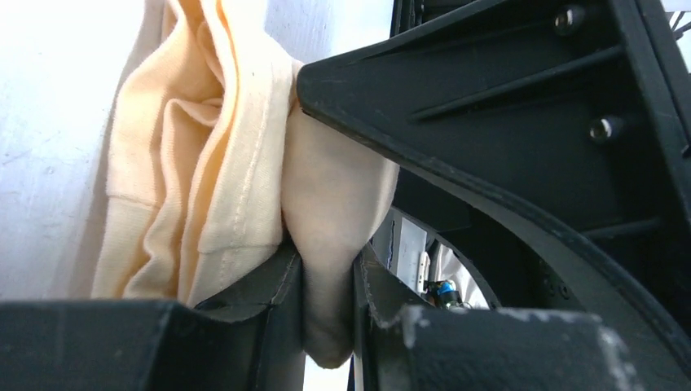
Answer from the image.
What depth would a depth sensor at the camera report for the spot at pixel column 525, row 251?

15.3 centimetres

What depth would a depth sensor at the camera report for the spot at pixel column 314, row 291?

10.7 centimetres

What depth would a depth sensor at the camera report for the spot at pixel column 174, row 279?

8.3 centimetres

What depth would a depth sensor at the camera report for the spot at pixel column 233, row 115?

8.6 centimetres

